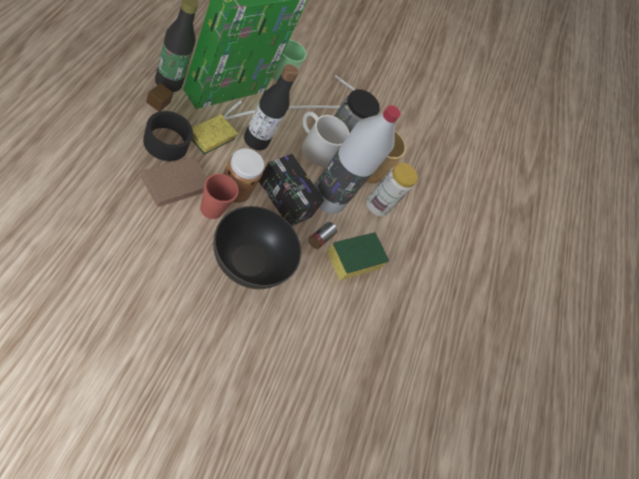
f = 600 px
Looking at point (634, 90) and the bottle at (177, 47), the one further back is point (634, 90).
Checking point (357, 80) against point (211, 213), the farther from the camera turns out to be point (357, 80).
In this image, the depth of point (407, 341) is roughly 1.26 metres.
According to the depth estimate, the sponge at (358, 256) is 1.27 metres from the camera.
